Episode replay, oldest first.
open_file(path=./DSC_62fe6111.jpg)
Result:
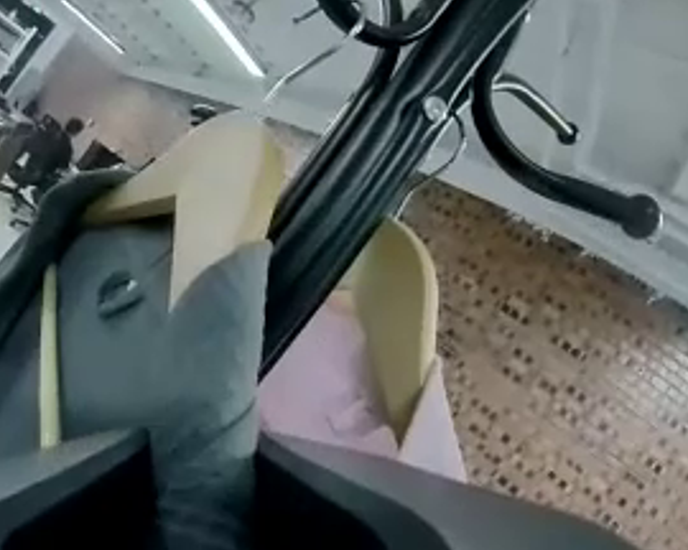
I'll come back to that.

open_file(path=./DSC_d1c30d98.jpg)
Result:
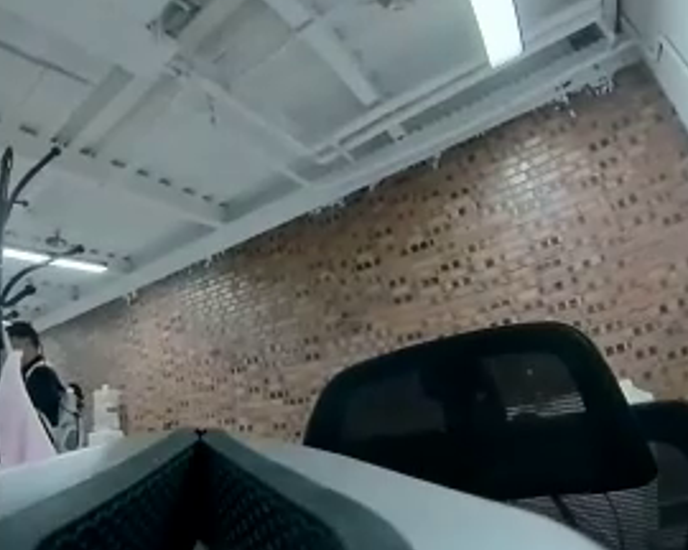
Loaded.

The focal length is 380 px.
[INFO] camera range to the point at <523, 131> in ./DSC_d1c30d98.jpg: 8.0 feet
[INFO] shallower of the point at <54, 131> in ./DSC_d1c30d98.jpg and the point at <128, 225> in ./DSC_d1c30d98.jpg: the point at <54, 131> in ./DSC_d1c30d98.jpg
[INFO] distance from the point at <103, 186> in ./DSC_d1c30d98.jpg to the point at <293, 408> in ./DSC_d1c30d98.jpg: 7.3 feet
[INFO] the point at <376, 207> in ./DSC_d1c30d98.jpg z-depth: 9.3 feet
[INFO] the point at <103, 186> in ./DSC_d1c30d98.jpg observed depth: 7.7 feet
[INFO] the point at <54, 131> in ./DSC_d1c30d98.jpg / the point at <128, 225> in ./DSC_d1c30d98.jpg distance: 5.1 feet
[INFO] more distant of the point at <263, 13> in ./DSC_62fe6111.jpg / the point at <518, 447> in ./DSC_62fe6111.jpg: the point at <263, 13> in ./DSC_62fe6111.jpg
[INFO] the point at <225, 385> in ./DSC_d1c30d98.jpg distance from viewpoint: 10.5 feet
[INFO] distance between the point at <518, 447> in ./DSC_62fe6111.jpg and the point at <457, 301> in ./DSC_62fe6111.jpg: 3.0 feet
